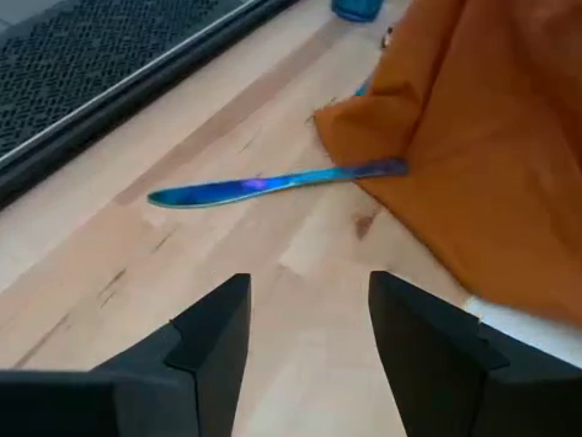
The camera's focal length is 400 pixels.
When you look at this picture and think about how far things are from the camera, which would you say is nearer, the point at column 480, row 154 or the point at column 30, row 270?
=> The point at column 30, row 270
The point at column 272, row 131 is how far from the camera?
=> 37.3 cm
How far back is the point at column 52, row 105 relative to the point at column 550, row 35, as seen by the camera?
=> 29.0 cm
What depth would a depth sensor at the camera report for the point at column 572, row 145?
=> 29.4 cm
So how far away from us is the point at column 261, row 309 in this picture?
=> 27.3 cm
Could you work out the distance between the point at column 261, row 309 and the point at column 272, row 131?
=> 17.5 cm
